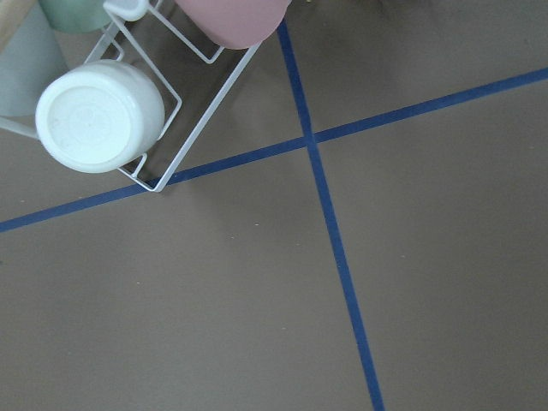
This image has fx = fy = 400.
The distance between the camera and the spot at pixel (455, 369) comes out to 354 mm.
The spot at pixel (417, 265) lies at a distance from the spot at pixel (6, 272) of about 396 mm.
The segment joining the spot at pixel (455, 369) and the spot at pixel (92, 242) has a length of 356 mm.
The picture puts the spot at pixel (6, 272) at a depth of 393 mm.
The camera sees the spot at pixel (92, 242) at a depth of 386 mm.
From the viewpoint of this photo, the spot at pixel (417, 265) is 358 mm away.
